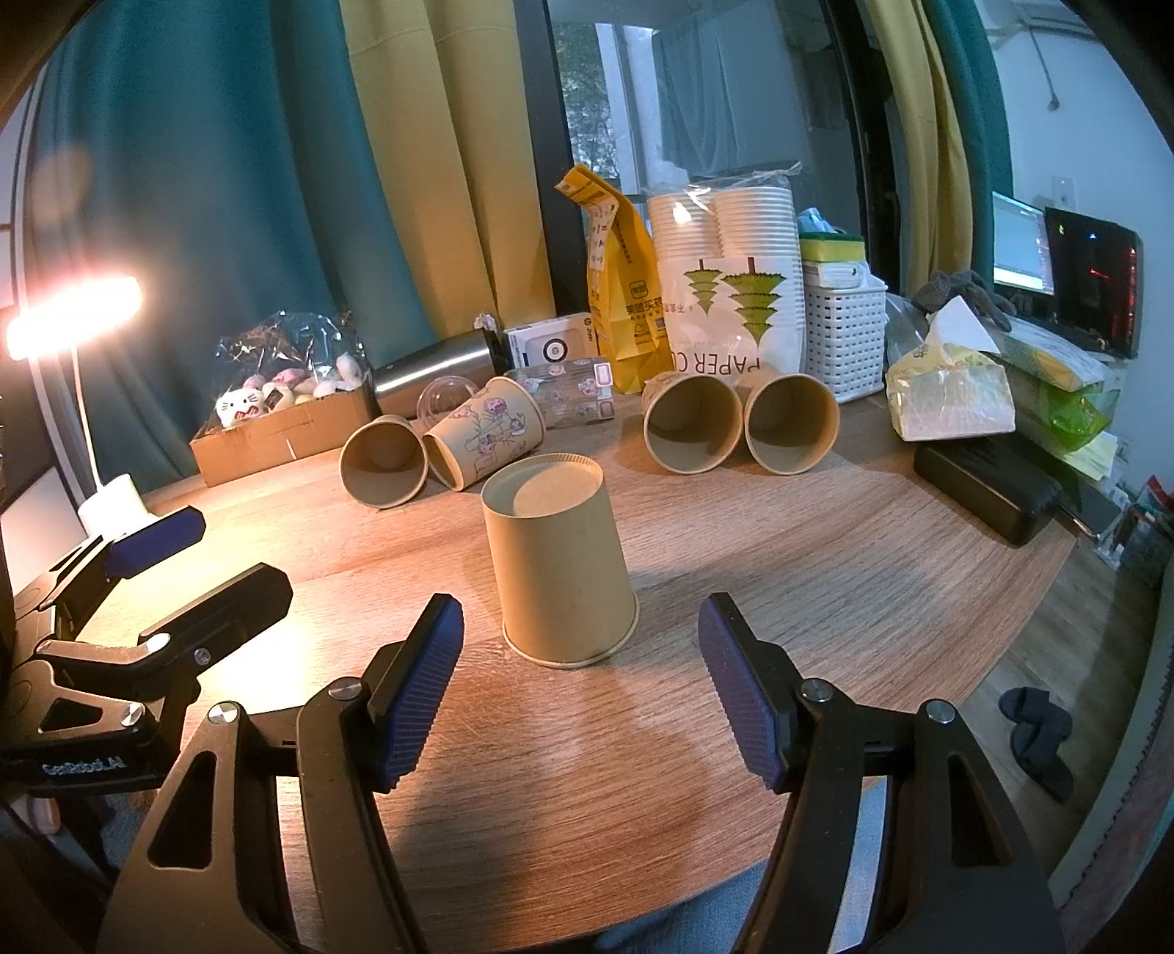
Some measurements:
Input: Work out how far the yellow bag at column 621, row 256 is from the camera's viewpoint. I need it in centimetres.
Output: Looks like 44.5 centimetres.
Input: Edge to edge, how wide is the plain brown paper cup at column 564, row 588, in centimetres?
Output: 5.4 centimetres, roughly.
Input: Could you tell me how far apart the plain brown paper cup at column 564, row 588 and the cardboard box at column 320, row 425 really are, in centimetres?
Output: About 43.1 centimetres apart.
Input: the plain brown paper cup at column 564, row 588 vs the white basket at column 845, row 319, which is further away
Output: The white basket is farther.
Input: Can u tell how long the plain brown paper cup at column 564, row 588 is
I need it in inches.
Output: 3.8 inches.
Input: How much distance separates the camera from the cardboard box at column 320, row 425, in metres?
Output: The depth is 0.467 metres.
